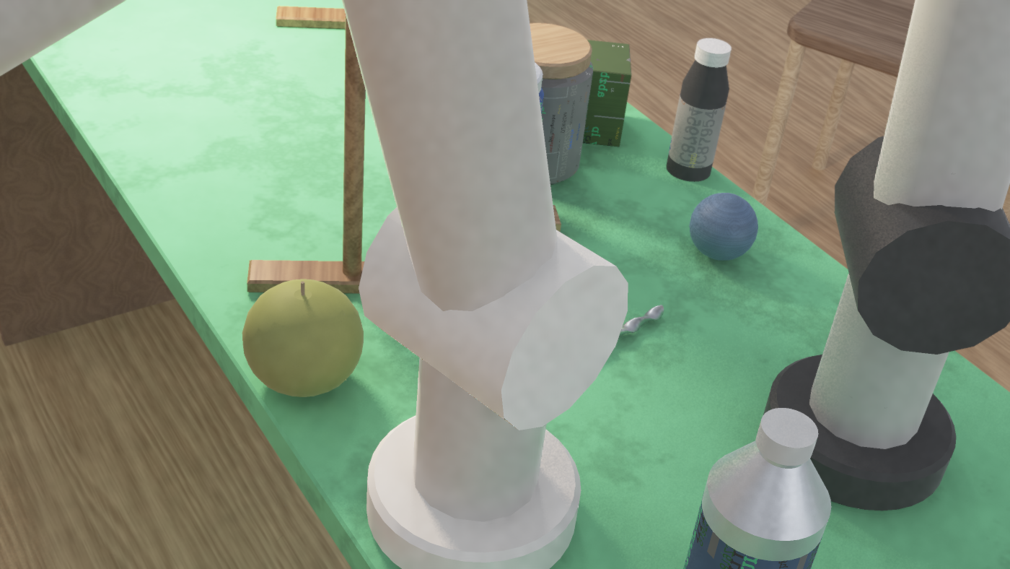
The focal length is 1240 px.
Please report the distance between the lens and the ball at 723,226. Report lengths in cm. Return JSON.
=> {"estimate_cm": 100.8}
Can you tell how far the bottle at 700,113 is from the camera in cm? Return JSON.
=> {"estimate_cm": 110.0}
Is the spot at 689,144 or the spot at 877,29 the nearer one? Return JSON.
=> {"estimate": "spot at 689,144"}
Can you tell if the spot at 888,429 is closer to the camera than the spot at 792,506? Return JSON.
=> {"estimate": false}
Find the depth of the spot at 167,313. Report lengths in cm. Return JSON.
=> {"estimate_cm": 204.3}
